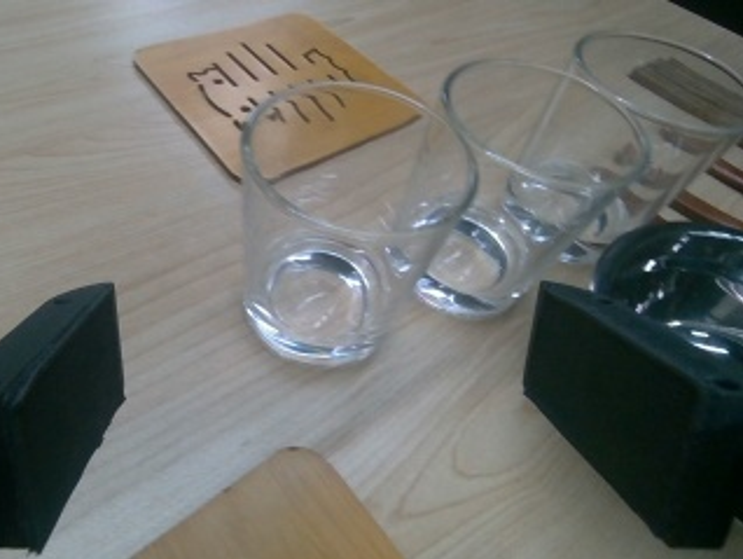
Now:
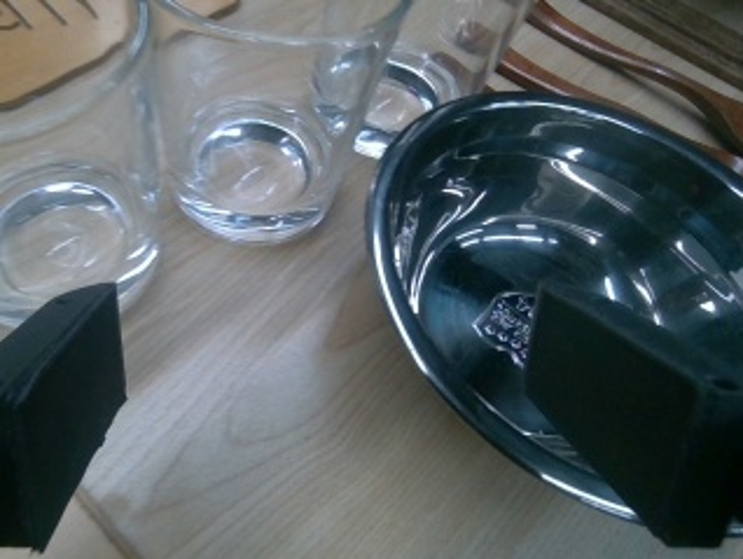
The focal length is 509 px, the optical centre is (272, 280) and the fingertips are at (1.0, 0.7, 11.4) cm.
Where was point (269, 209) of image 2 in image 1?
[471, 290]
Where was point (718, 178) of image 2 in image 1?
out of view
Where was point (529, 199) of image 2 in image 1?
[711, 312]
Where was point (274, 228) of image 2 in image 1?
[475, 306]
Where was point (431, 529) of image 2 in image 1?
out of view
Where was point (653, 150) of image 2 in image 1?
out of view
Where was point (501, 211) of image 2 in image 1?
[685, 317]
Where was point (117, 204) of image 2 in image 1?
[365, 279]
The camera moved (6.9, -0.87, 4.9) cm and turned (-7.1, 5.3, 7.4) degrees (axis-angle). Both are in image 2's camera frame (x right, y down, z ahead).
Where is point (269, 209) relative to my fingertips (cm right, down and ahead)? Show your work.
Same point in image 1: (471, 290)
Lens distortion: small
Without the rotation = (471, 290) rotated by (7.1, -5.3, -7.4) degrees = (416, 205)
Disparity in x = 416 - 269 = 147 px
Pixels from centre = 416 - 272 = 144 px
Depth = (focal length × move right - pixels from centre × move ahead) / disparity = (509 × 6.9 - 144 × 4.9) / 147 = (3512.1 - 705.6) / 147 = 2806.5 / 147 = 19.1 cm
Right of the camera = (x - centre x) × depth / focal length = (269 - 272) × 19.1 / 509 = -0.1 cm
Down from the camera = (y - centre y) × depth / focal length = (209 - 280) × 19.1 / 509 = -2.7 cm
From the fingertips = (right, down, depth) - fingertips = (-0.1, -2.7, 19.1) - (1.0, 0.7, 11.4) = (-1.1, -3.4, 7.7) cm
Between the fingers? no
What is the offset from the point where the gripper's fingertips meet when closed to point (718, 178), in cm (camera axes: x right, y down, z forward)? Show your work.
Same point in image 1: out of view, so can't triangulate
Depth ≈ 16.3 cm
Right of the camera = (x - centre x) × depth / focal length = (718 - 272) × 16.3 / 509 = 14.3 cm
Down from the camera = (y - centre y) × depth / focal length = (178 - 280) × 16.3 / 509 = -3.3 cm
From the fingertips = (right, down, depth) - fingertips = (14.3, -3.3, 16.3) - (1.0, 0.7, 11.4) = (13.3, -4.0, 4.9) cm
Between the fingers? no
